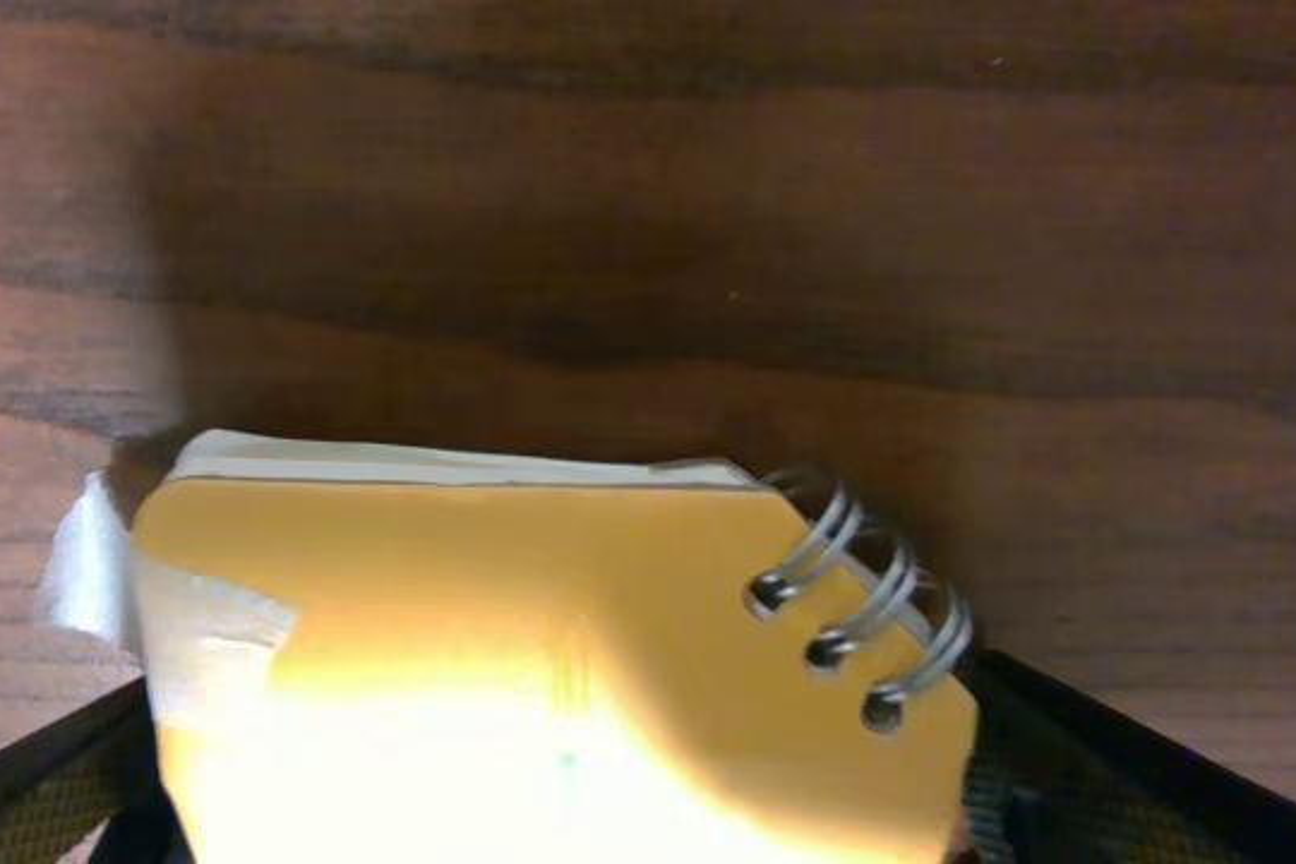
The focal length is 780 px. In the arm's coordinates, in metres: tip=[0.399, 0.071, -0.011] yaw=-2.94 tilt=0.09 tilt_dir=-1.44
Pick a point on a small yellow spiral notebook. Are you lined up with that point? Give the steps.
Small yellow spiral notebook: pixel (502, 658)
Where the gripper would land: (581, 714)
Offset right in the image ≈ -0.007 m
Offset up in the image ≈ 0.021 m
Image right, in the arm's axes = (cos(yaw), sin(yaw)) = (cos(-2.94), sin(-2.94)) = (-0.980, -0.200)
Image up, in the arm's axes = (-sin(yaw), cos(yaw)) = (0.200, -0.980)
Move = offset right × image right + offset up × image up = -0.007 × (-0.980, -0.200) + 0.021 × (0.200, -0.980) = (0.011, -0.019) m
New position = tip + move = (0.399, 0.071) + (0.011, -0.019) = (0.410, 0.052) m
Distance to move = √(0.011² + (-0.019)²) = 0.022 m
Lined up (within 0.02 m)? 0.022 ≥ 0.02, so no
